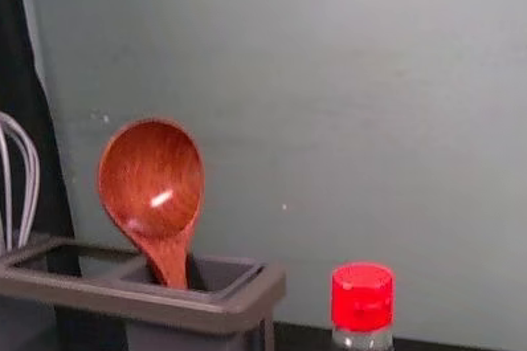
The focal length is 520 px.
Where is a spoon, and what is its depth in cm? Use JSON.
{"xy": [150, 164], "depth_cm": 28.6}
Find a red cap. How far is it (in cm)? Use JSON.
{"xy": [362, 286], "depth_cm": 22.8}
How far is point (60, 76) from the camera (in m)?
0.90
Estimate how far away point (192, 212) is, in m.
0.30
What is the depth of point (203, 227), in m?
0.90
